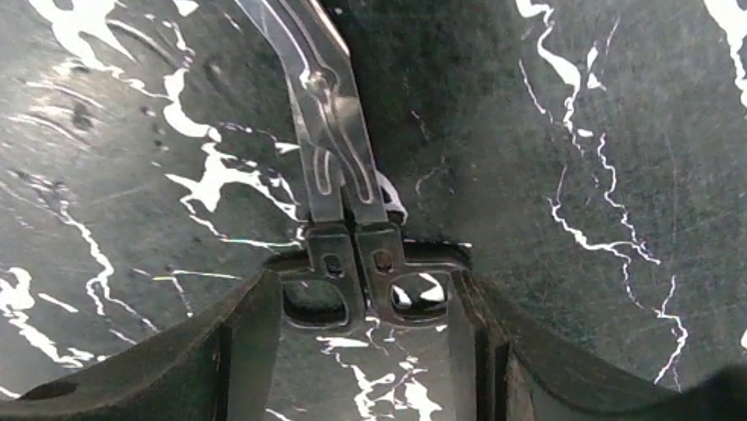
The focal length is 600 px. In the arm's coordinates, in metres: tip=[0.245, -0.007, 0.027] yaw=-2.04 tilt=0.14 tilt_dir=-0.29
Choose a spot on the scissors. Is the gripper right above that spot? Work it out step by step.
Scissors: pixel (359, 256)
Spot straight below the gripper: (365, 236)
Offset right in the image ≈ -0.003 m
Offset up in the image ≈ -0.008 m
Image right, in the arm's axes = (cos(yaw), sin(yaw)) = (cos(-2.04), sin(-2.04)) = (-0.452, -0.892)
Image up, in the arm's axes = (-sin(yaw), cos(yaw)) = (0.892, -0.452)
Move = offset right × image right + offset up × image up = -0.003 × (-0.452, -0.892) + (-0.008) × (0.892, -0.452) = (-0.006, 0.006) m
Goal = tip + move = (0.245, -0.007) + (-0.006, 0.006) = (0.239, -0.001) m
Distance to move = √((-0.006)² + 0.006²) = 0.008 m
Lined up (within 0.02 m)? 0.008 < 0.02, so yes
